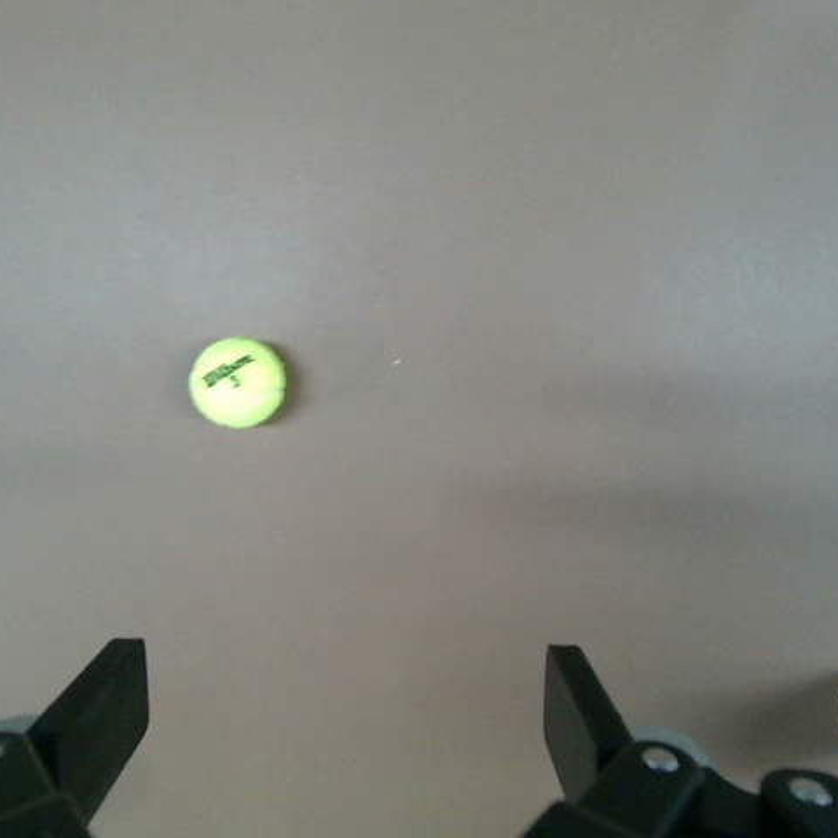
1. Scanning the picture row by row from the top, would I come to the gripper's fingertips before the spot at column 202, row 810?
Yes
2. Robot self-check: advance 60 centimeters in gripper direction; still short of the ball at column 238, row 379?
No
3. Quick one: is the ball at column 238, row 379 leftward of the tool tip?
Yes
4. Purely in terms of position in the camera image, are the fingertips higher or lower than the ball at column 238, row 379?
Lower
